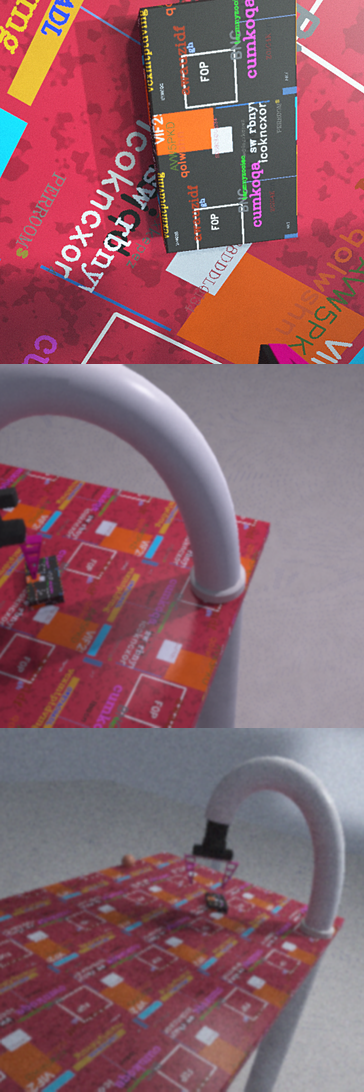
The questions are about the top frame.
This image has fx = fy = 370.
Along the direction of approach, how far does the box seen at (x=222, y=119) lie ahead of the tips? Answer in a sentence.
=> The approach depth from the fingertips to the box seen at (x=222, y=119) is about 2.1 in.
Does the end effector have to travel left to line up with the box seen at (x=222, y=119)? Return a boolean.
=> false
